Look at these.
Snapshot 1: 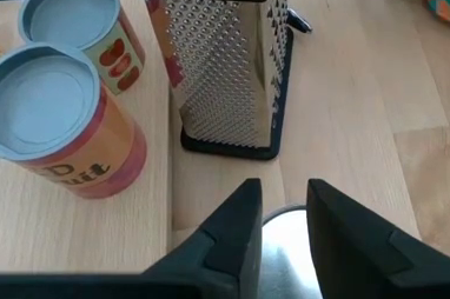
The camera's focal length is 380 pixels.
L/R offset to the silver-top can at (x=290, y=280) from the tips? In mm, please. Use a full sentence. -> The lateral shift required before the jaws line up with the silver-top can at (x=290, y=280) is 7 mm right.
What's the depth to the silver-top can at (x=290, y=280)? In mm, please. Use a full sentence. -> Along the camera's viewing axis, the silver-top can at (x=290, y=280) is 177 mm out.
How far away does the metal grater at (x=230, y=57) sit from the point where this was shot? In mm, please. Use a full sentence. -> Seen from the camera, the metal grater at (x=230, y=57) lies at a depth of 188 mm.
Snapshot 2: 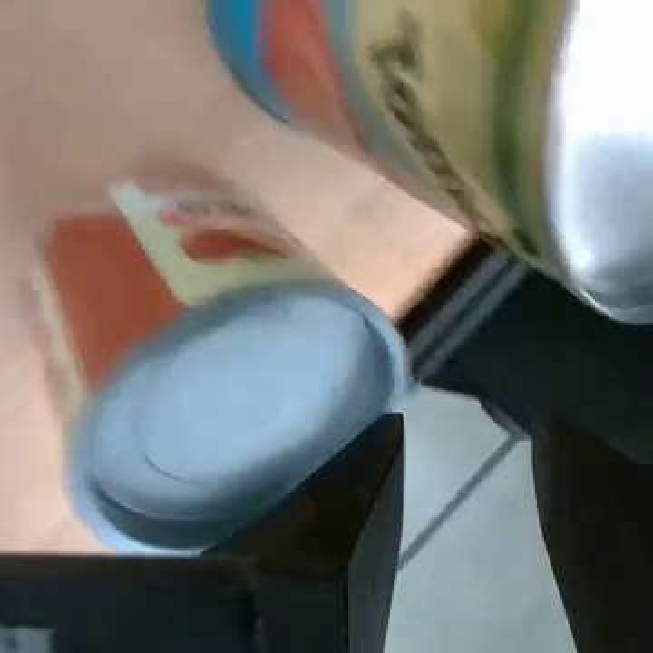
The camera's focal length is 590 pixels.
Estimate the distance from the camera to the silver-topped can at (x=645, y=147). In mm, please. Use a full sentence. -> The z-distance from the camera to the silver-topped can at (x=645, y=147) is 68 mm.
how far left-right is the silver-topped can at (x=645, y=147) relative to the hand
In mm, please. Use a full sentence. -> The side-to-side move that centers the gripper on the silver-topped can at (x=645, y=147) is 17 mm right.
